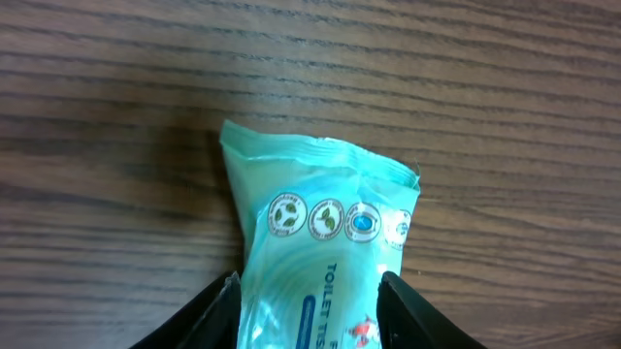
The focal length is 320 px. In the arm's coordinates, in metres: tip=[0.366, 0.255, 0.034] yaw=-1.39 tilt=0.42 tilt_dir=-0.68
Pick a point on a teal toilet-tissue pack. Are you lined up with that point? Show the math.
Teal toilet-tissue pack: pixel (325, 253)
Spot straight below the gripper: (296, 273)
Error right in the picture ~ 0.011 m
Error up in the picture ~ 0.005 m
Picture right, in the arm's axes = (cos(yaw), sin(yaw)) = (cos(-1.39), sin(-1.39)) = (0.180, -0.984)
Picture up, in the arm's axes = (-sin(yaw), cos(yaw)) = (0.984, 0.180)
Move = error right * picture right + error up * picture up = 0.011 * (0.180, -0.984) + 0.005 * (0.984, 0.180) = (0.007, -0.010) m
Target = tip + move = (0.366, 0.255) + (0.007, -0.010) = (0.373, 0.245) m
Length of the move = sqrt(0.007**2 + (-0.010)**2) = 0.012 m
Lined up (within 0.02 m)? 0.012 < 0.02, so yes
